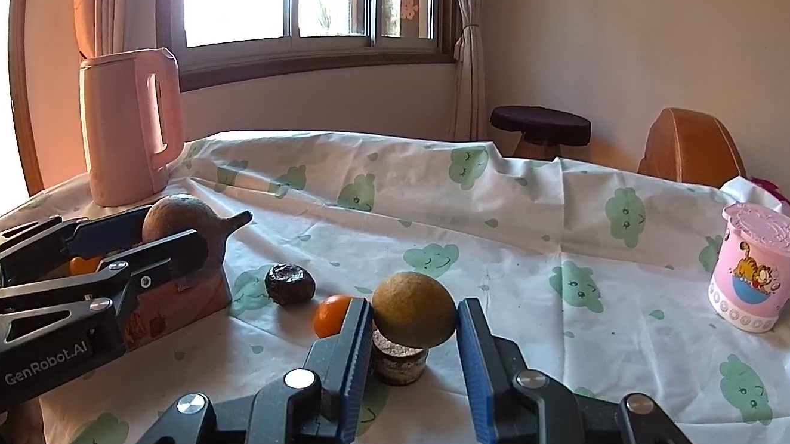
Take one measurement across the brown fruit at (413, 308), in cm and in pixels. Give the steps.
True span ≈ 2.5 cm
Edges: (407, 271), (420, 348)
Apparent span = sqrt((420 - 407)^2 + (348 - 271)^2) = 78 px
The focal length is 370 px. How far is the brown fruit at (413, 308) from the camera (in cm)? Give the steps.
Distance = focal length * true span / apparent span = 370 * 2.5 / 78 = 11.9 cm
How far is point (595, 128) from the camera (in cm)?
211.0
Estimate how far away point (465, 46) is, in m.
2.141
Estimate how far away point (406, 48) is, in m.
1.969
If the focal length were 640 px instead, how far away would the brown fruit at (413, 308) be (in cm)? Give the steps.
Distance = focal length * true span / apparent span = 640 * 2.5 / 78 = 20.5 cm
